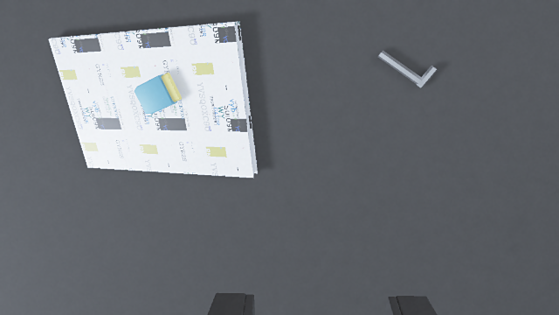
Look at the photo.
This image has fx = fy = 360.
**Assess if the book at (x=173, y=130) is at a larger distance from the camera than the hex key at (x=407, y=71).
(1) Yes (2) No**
(1) Yes

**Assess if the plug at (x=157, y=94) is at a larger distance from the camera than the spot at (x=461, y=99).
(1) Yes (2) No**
(1) Yes

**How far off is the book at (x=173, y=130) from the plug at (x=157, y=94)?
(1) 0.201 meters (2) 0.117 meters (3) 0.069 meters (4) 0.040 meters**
(4) 0.040 meters

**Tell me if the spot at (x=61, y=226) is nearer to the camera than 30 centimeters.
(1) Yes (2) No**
(2) No

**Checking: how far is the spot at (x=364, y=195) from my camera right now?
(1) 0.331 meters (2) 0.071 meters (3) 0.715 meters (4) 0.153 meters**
(1) 0.331 meters

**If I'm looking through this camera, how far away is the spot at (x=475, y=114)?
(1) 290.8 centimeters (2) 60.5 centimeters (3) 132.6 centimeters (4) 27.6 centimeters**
(4) 27.6 centimeters

